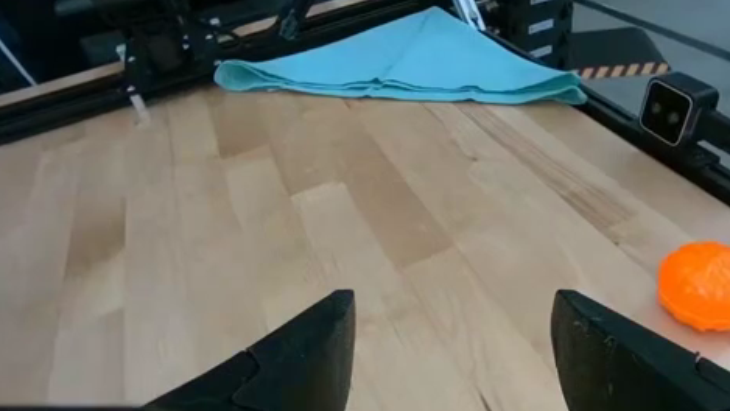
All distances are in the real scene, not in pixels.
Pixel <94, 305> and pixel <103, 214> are 12.0 centimetres apart.
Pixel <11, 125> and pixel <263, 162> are 35.6 centimetres apart.
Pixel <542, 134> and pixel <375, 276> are 21.2 centimetres apart.
